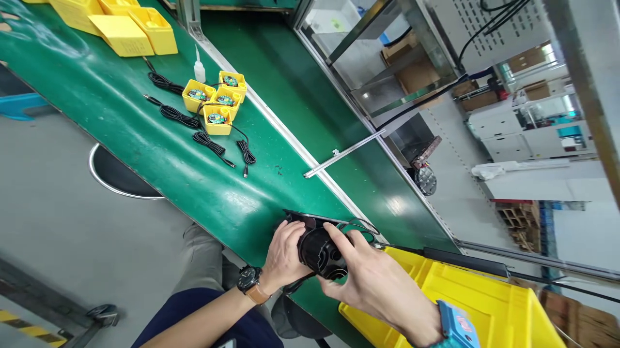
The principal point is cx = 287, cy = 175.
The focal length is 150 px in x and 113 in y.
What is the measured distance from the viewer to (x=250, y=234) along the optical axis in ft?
1.36

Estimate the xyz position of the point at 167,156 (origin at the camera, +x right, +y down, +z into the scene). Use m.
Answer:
(-0.289, -0.061, 0.364)

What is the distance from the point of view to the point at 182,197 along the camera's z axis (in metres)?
0.36

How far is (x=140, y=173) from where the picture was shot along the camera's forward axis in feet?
1.11

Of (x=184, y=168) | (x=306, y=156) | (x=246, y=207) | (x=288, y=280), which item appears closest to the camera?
(x=288, y=280)

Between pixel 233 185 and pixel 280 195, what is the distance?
0.472 ft

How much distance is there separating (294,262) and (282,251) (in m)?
0.03

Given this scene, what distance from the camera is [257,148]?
461mm

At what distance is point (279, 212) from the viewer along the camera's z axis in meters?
0.46

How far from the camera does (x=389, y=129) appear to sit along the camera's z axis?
844mm

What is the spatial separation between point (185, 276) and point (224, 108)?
0.65 meters

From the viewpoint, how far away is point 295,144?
52.4cm

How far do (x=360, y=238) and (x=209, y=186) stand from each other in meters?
0.36

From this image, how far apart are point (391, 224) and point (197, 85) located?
0.96m

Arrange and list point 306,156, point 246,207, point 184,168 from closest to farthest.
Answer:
point 184,168 < point 246,207 < point 306,156

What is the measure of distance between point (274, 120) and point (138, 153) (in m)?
0.38

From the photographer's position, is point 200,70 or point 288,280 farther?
point 200,70

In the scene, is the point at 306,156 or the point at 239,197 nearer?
the point at 239,197

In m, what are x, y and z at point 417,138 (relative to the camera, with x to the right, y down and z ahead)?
(1.025, -0.386, 1.196)

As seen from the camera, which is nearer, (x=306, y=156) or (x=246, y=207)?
(x=246, y=207)

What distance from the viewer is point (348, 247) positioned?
22.4 cm

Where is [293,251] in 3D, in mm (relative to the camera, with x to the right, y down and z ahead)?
(10, 178, 269)

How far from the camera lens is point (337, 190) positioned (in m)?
0.57
